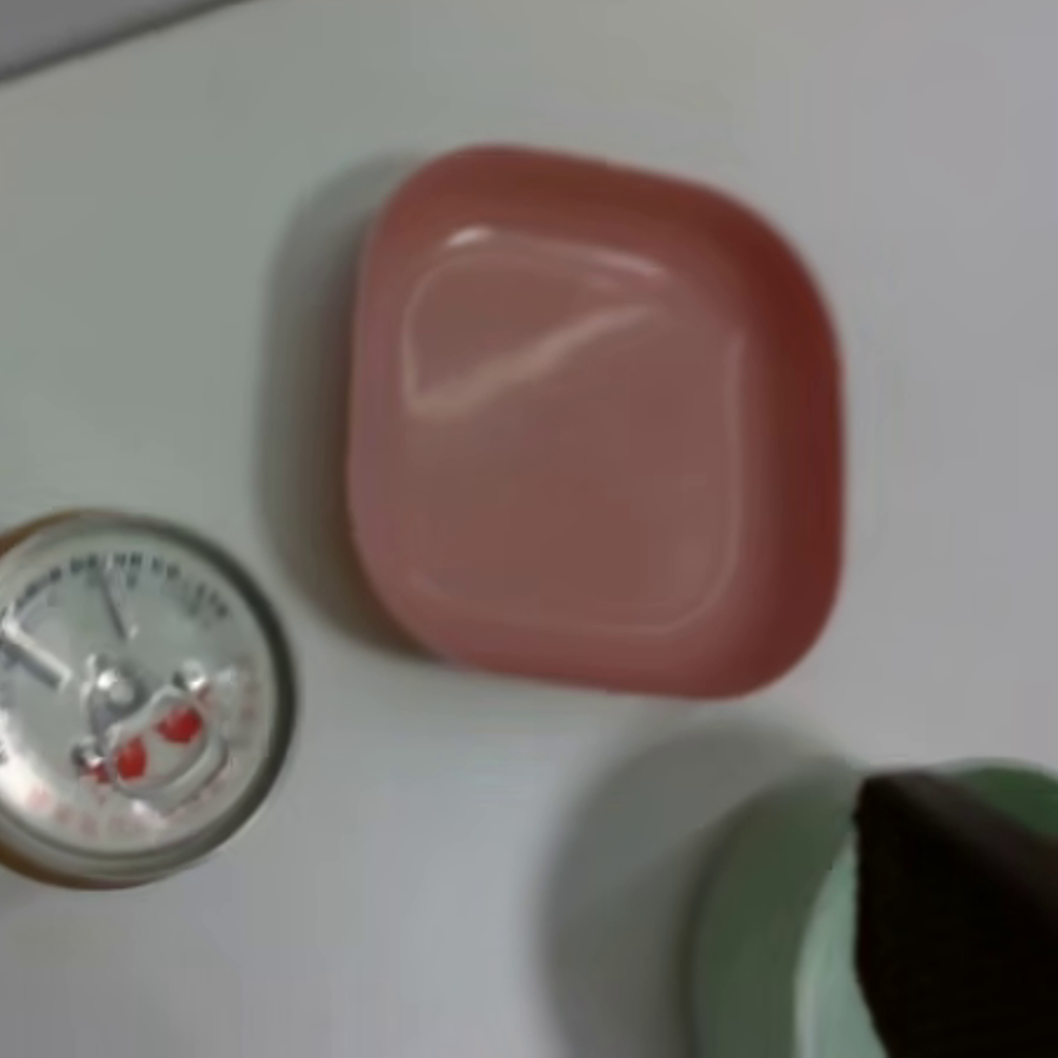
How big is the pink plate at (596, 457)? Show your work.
Real size ≈ 12.8 cm
Opposite edges: (570, 681), (629, 172)
Apparent size = sqrt((629 - 570)^2 + (681 - 172)^2) = 512 px
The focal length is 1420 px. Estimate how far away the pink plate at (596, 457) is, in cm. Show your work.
Distance = focal length * real size / apparent size = 1420 * 12.8 / 512 = 35.5 cm
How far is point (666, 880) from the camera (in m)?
0.348
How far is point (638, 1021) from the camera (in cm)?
34.0
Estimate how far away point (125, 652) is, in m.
0.227
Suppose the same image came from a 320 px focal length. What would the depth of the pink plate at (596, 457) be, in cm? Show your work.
Distance = focal length * real size / apparent size = 320 * 12.8 / 512 = 8.0 cm
